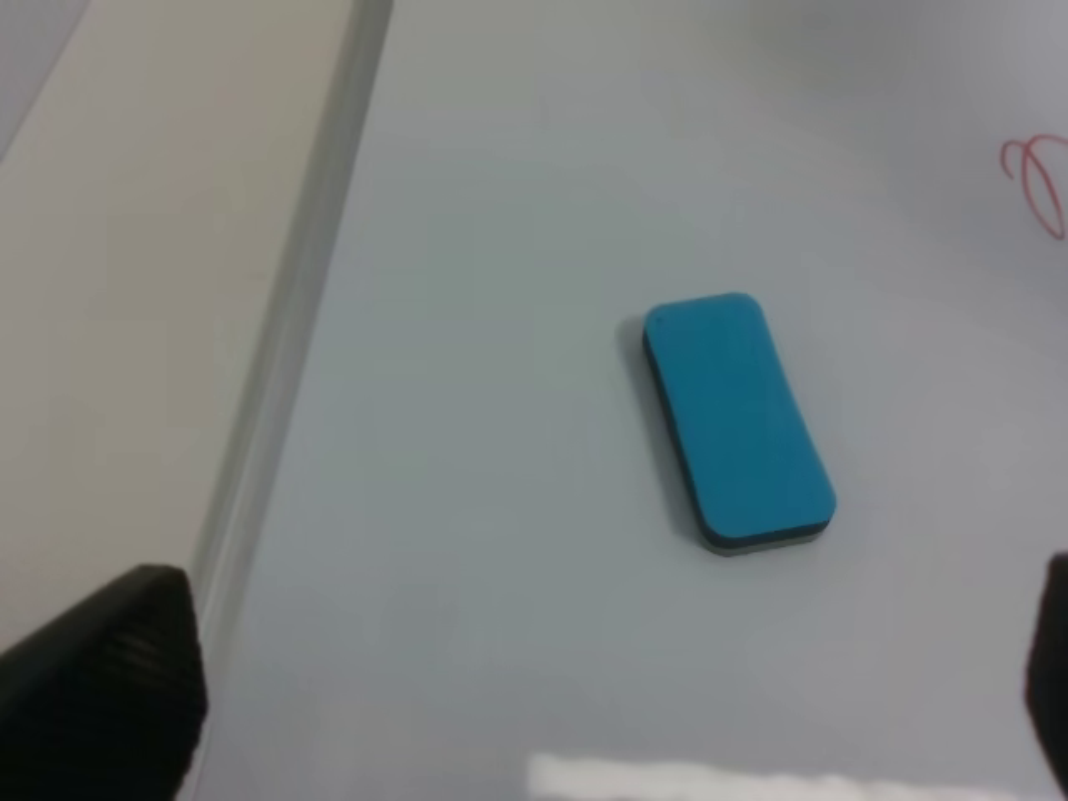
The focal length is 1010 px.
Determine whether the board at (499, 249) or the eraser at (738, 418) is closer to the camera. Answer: The eraser
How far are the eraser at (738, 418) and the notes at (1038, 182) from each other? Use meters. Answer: Roughly 0.199 m
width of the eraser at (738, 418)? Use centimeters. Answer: Roughly 5.0 cm
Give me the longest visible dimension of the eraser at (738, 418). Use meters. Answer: Roughly 0.108 m
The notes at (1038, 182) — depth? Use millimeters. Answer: Roughly 470 mm
